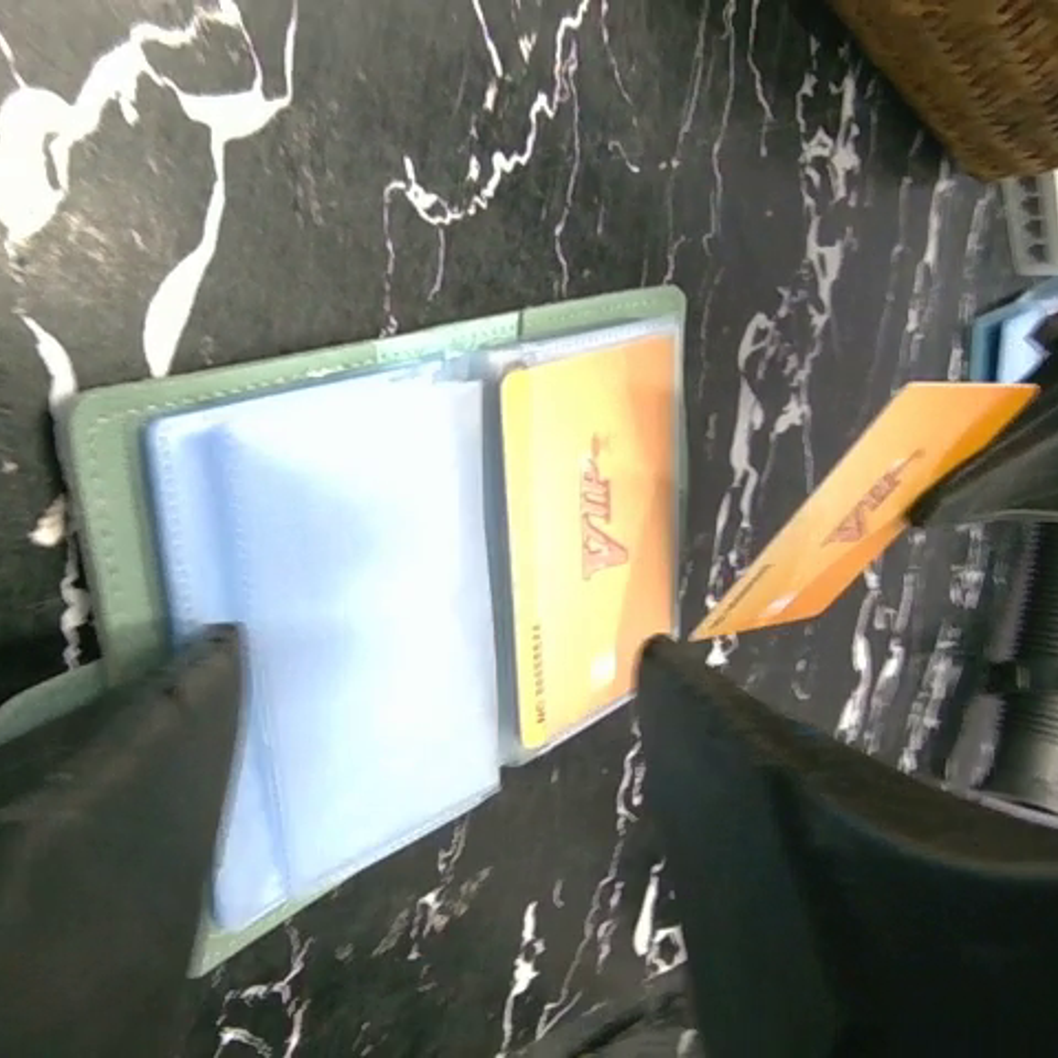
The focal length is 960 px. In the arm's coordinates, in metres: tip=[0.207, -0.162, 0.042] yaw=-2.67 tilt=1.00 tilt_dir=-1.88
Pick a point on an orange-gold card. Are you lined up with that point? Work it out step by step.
Orange-gold card: at (937, 424)
Going straight down, the gripper lands at: (317, 612)
Gap right in the picture: about 0.127 m
Gap up in the picture: about 0.027 m
Picture right, in the arm's axes = (cos(yaw), sin(yaw)) = (cos(-2.67), sin(-2.67)) = (-0.891, -0.454)
Picture up, in the arm's axes = (-sin(yaw), cos(yaw)) = (0.454, -0.891)
Move = gap right * picture right + gap up * picture up = 0.127 * (-0.891, -0.454) + 0.027 * (0.454, -0.891) = (-0.101, -0.082) m
Target = tip + move = (0.207, -0.162) + (-0.101, -0.082) = (0.106, -0.244) m
Length of the move = sqrt((-0.101)^2 + (-0.082)^2) = 0.130 m
Lined up (within 0.02 m)? 0.130 >= 0.02, so no
